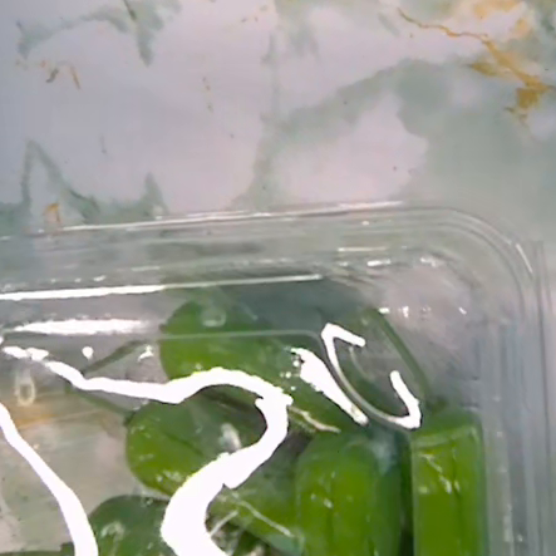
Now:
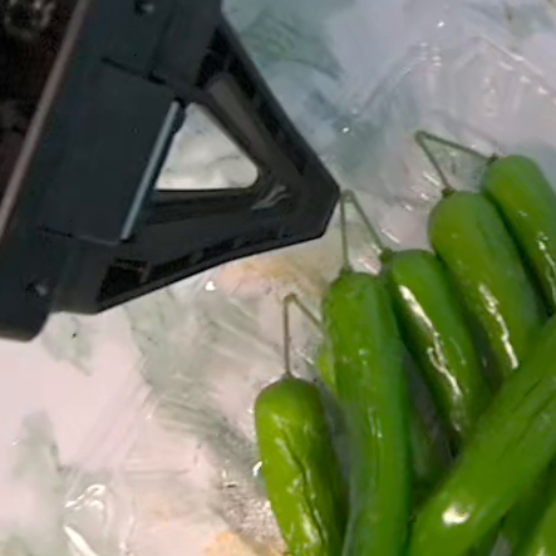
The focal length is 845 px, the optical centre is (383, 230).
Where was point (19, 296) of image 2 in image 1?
moved
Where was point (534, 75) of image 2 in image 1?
[173, 81]
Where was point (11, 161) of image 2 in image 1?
moved
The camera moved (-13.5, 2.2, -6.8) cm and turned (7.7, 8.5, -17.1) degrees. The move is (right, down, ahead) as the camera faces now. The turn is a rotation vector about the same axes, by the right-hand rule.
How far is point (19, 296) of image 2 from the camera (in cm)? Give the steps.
In image 1: it moved, so can't triangulate
Depth by eye ≈ 14.5 cm
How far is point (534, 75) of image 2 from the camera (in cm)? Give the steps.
In image 1: (173, 81)
Lens distortion: small, but non-square pixels can throw off triangulation
Depth by eye ≈ 29.4 cm
